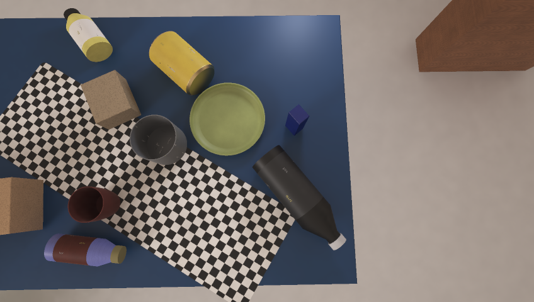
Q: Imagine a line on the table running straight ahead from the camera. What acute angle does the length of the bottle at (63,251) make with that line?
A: 86 deg.
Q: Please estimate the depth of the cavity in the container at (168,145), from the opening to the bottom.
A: 6.9 cm.
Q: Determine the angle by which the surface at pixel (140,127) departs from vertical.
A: 0 deg.
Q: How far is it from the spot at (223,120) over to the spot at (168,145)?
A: 12.1 cm.
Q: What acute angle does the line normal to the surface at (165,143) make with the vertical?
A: 0 deg.
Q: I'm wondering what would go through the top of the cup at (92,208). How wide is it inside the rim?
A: 5.8 cm.
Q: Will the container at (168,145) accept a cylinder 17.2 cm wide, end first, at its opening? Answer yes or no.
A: No.
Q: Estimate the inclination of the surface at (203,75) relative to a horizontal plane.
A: 90 deg.
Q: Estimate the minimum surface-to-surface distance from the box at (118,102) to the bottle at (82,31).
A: 5.7 cm.
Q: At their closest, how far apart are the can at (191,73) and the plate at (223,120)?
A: 0.7 cm.
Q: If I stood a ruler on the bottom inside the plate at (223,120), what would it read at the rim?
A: 1.3 cm.
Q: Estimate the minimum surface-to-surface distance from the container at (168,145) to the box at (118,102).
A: 4.2 cm.
